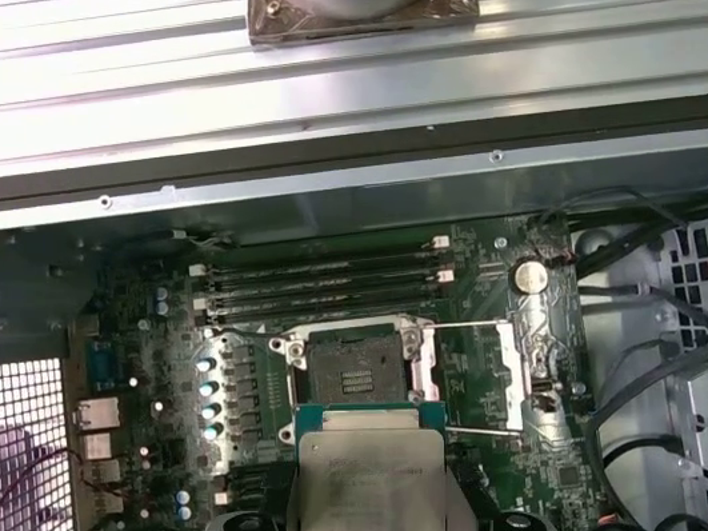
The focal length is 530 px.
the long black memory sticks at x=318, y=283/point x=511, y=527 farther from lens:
long black memory sticks at x=318, y=283
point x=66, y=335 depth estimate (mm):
297
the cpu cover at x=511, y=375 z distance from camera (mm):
325
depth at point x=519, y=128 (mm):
187
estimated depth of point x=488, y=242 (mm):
333
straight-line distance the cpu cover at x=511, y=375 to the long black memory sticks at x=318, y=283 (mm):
131
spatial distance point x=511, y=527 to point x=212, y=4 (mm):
382
